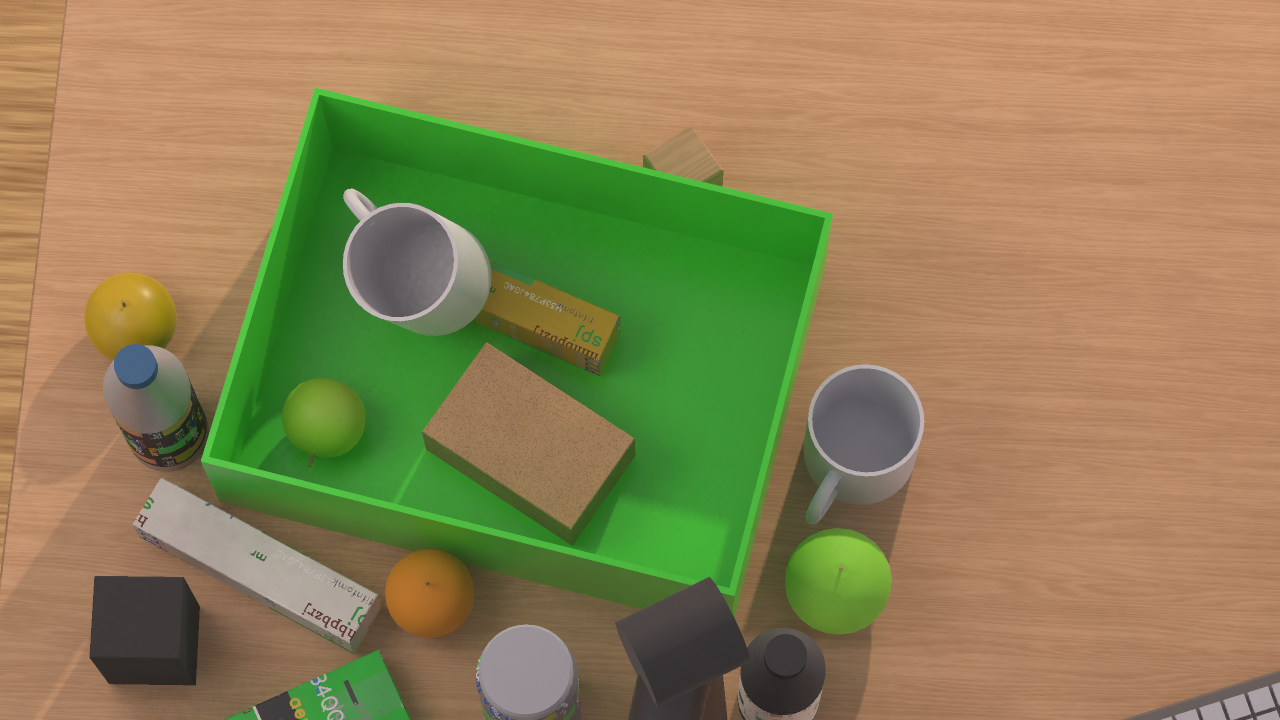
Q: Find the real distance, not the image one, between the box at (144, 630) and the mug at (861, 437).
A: Approx. 0.56m
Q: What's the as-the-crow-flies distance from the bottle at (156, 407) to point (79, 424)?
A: Approx. 0.17m
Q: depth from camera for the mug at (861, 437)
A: Approx. 2.71m
